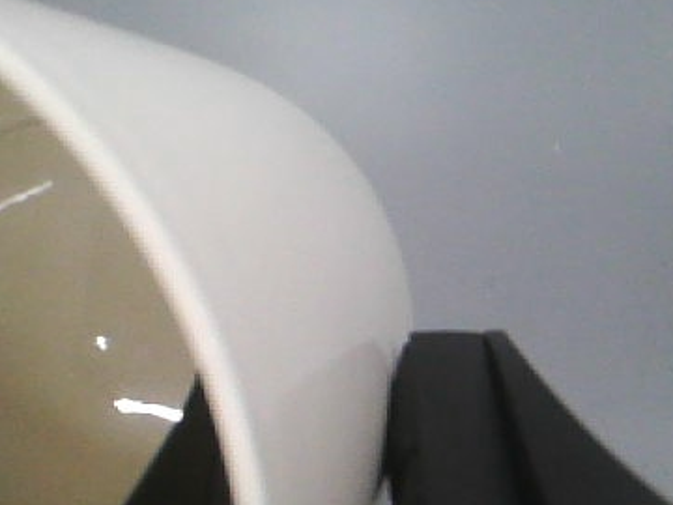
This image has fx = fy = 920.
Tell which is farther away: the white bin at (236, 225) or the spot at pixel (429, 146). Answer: The spot at pixel (429, 146).
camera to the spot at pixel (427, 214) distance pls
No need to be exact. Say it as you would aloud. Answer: One hundred thirty-five centimetres.
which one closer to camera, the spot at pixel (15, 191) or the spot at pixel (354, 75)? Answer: The spot at pixel (15, 191).
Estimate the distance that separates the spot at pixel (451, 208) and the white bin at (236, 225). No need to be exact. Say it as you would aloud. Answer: One hundred twenty-seven centimetres.
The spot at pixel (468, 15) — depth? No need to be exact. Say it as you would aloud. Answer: One hundred twenty-four centimetres.
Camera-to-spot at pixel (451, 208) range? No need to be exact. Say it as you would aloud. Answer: One hundred thirty-five centimetres.
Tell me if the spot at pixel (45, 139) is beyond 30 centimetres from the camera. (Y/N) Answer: N.
